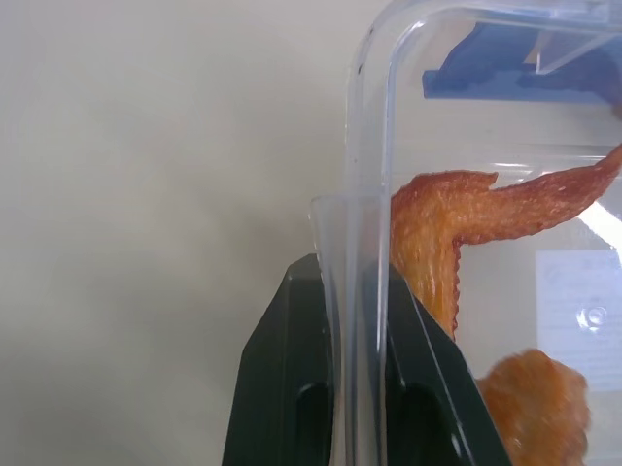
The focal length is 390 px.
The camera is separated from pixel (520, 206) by 11.5 cm.
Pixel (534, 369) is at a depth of 11.4 cm.
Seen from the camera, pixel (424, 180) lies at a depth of 11.4 cm.
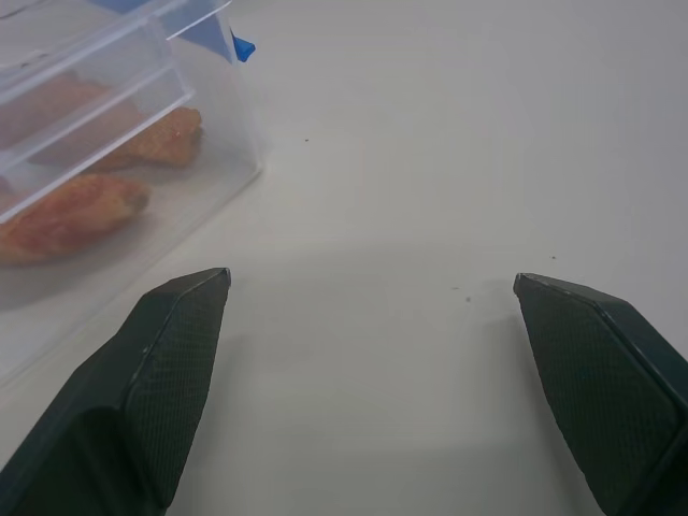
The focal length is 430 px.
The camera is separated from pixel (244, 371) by 10.4 cm.
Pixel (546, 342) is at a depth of 8.5 cm.
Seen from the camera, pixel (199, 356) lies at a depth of 7.9 cm.
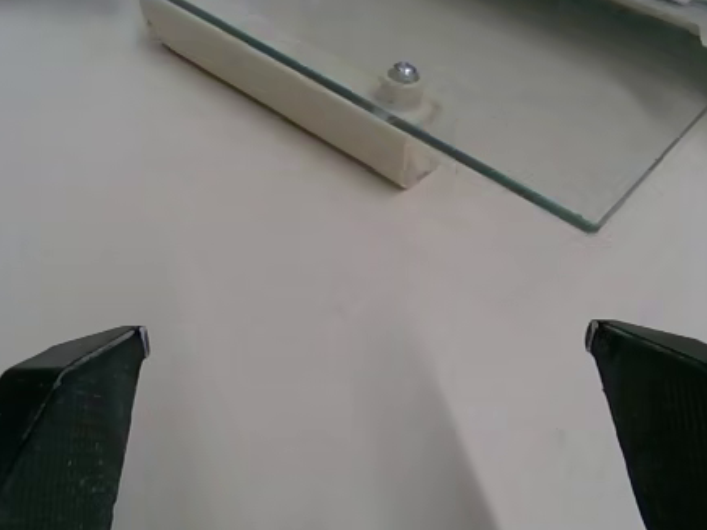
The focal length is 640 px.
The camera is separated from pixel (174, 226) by 18.8 cm.
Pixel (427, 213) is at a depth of 19.5 cm.
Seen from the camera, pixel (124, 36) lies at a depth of 25.9 cm.
